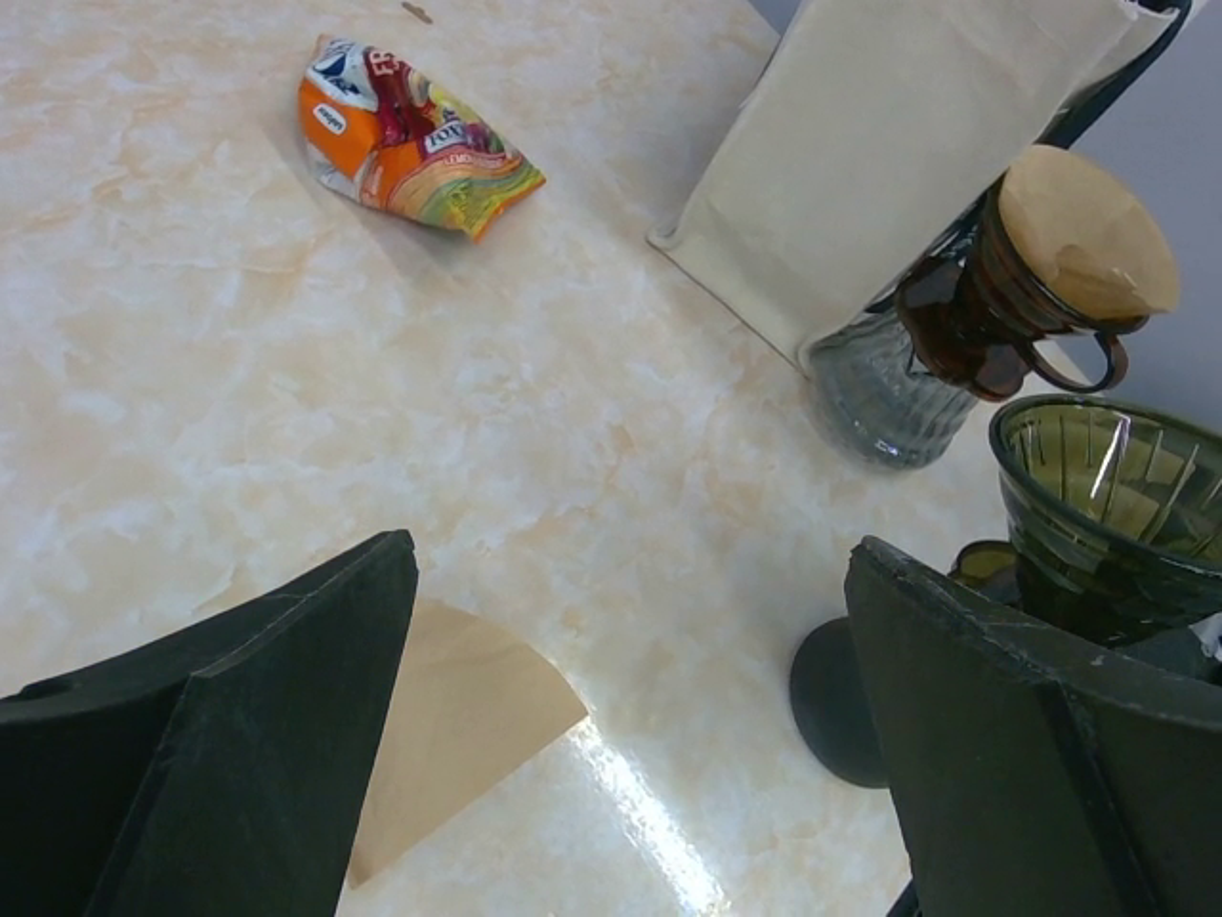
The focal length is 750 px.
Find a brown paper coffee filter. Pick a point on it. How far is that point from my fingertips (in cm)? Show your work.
Where the fingertips would meet: pixel (625, 556), depth ≈ 14.9 cm
Brown paper coffee filter: pixel (1075, 224), depth ≈ 35.6 cm
Ahead = object depth - fingertip depth = 35.6 - 14.9 = 20.7 cm
Right of the fingertips ≈ 21.9 cm
Down from the fingertips ≈ -13.3 cm
Total distance = sqrt(ahead^2 + right^2 + down^2) = sqrt(20.7^2 + 21.9^2 + (-13.3)^2) = 32.9 cm
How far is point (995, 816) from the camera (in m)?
0.09
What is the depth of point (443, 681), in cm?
32.1
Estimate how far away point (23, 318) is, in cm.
34.0
